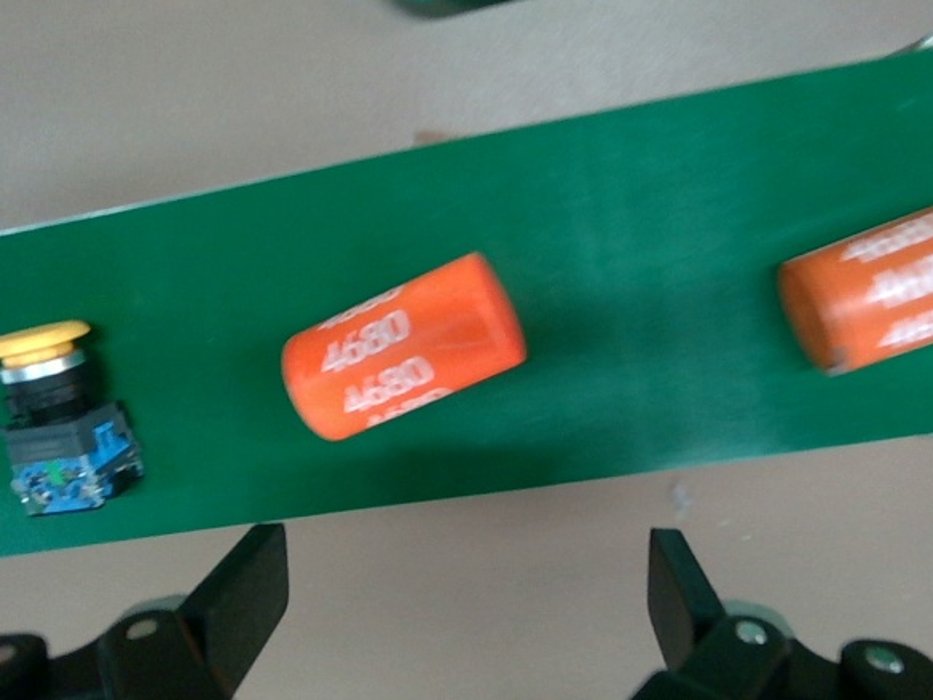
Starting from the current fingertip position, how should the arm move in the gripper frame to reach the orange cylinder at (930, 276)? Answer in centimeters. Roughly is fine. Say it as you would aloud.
right by fifteen centimetres; up by seven centimetres; forward by four centimetres
